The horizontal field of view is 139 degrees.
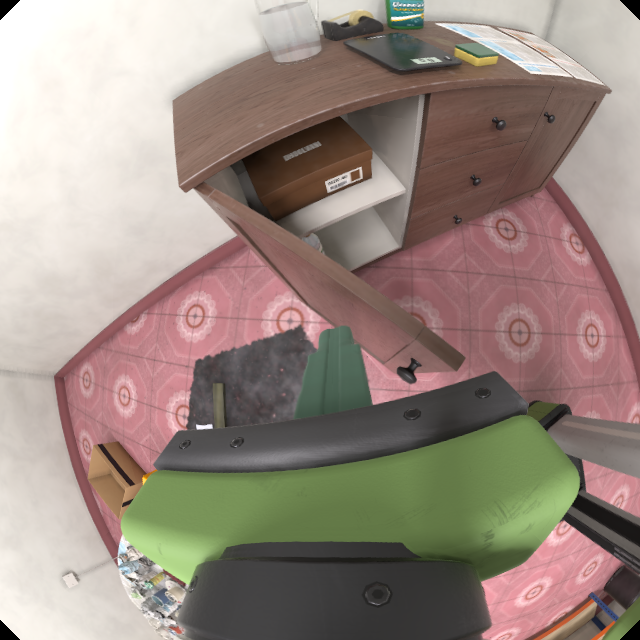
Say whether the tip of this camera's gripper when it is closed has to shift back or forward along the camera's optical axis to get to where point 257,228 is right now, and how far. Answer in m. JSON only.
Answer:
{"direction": "forward", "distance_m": 0.129}

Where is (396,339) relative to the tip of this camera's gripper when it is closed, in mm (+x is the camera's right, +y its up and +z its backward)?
(97, -12, -184)

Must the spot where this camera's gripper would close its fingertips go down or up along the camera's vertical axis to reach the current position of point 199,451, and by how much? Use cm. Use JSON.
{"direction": "down", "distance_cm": 2.4}

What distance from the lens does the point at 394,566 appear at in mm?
25

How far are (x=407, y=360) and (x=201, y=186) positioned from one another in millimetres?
434

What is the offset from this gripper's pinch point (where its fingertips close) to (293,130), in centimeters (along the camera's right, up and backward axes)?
(-5.4, 30.6, -14.6)

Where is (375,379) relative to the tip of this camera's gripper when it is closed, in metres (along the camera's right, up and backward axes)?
(0.202, -0.214, -0.805)

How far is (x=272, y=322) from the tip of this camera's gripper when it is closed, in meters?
0.957

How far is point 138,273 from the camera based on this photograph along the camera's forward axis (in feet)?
3.319

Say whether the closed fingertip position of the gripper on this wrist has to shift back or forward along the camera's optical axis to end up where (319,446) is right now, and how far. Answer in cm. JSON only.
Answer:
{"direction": "back", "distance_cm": 12.3}

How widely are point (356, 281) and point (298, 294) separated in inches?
23.02

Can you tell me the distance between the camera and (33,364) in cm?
102.8

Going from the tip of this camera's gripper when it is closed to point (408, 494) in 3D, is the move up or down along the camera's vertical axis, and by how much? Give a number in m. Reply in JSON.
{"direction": "down", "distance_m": 0.016}

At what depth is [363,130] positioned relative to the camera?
675mm

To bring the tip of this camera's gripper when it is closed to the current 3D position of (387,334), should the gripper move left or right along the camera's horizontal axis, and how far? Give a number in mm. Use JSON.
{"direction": "right", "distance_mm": 88}

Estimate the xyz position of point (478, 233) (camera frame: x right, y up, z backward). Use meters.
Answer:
(0.730, 0.399, -1.021)

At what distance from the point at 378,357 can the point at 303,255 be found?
0.659 m

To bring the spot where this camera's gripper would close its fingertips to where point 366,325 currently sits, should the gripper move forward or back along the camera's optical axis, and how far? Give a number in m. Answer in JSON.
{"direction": "forward", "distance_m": 0.270}

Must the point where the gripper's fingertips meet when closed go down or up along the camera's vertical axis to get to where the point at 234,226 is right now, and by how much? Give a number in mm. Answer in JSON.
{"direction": "up", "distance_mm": 184}

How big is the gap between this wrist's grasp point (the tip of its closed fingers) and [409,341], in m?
0.127
